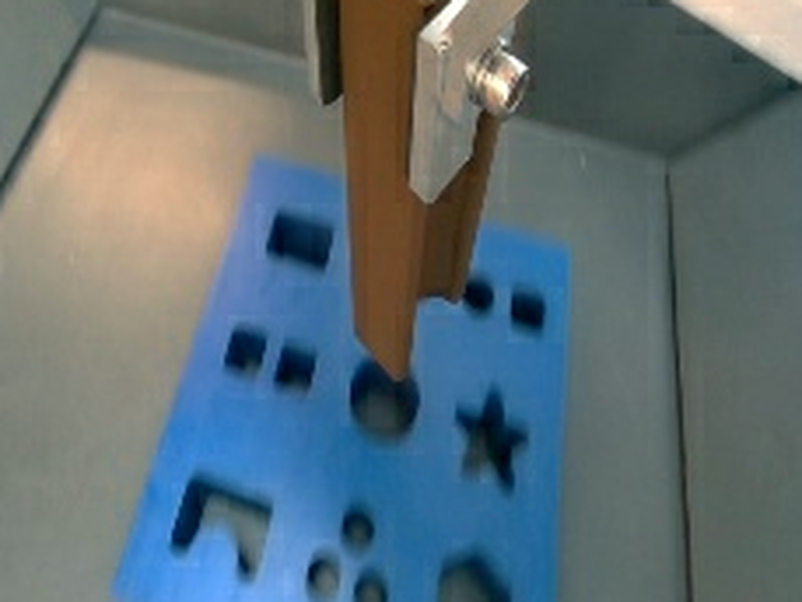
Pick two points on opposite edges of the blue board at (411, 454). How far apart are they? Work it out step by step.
True size ≈ 22.8 cm
Endpoints: (179, 385), (558, 499)
Size in pixels = sqrt((558 - 179)^2 + (499 - 385)^2) = 396 px
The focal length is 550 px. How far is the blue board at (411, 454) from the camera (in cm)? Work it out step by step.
Depth = focal length * true size / size in pixels = 550 * 22.8 / 396 = 31.7 cm
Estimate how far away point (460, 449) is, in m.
0.32
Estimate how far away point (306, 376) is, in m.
0.37
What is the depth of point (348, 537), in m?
0.32
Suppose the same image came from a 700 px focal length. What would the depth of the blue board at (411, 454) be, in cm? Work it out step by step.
Depth = focal length * true size / size in pixels = 700 * 22.8 / 396 = 40.3 cm
